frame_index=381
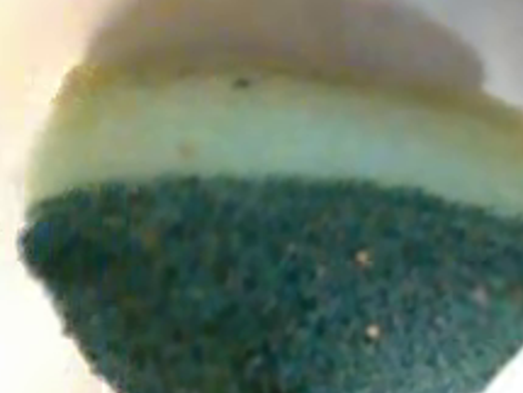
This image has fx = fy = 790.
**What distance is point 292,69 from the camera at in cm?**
approximately 9.3 centimetres

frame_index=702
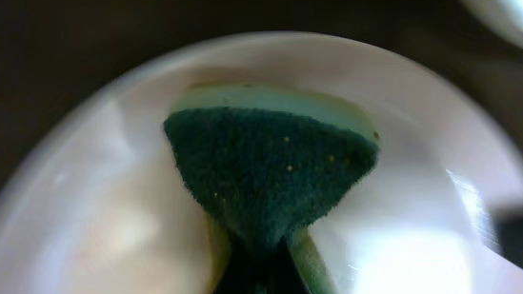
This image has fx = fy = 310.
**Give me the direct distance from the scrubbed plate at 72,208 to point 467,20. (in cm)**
approximately 17.2 centimetres

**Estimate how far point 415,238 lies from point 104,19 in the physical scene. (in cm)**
approximately 14.4 centimetres

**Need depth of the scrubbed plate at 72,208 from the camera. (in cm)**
approximately 10.0 centimetres

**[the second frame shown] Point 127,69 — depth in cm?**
approximately 10.8 centimetres

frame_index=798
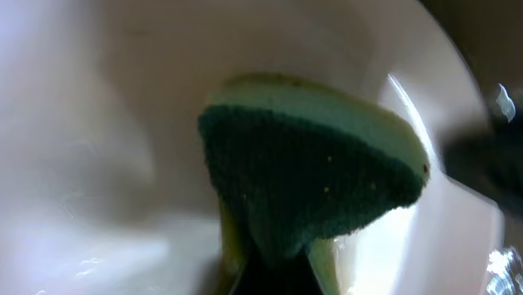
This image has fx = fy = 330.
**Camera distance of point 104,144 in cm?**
approximately 9.0 centimetres

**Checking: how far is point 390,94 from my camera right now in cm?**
approximately 10.7 centimetres

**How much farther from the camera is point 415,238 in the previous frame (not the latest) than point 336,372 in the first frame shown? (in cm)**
4.5 centimetres

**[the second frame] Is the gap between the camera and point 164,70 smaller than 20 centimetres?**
yep

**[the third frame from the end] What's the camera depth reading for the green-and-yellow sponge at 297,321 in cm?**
approximately 7.7 centimetres

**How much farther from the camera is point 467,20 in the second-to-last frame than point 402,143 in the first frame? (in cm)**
3.9 centimetres

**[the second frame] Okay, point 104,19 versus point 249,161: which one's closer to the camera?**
point 249,161

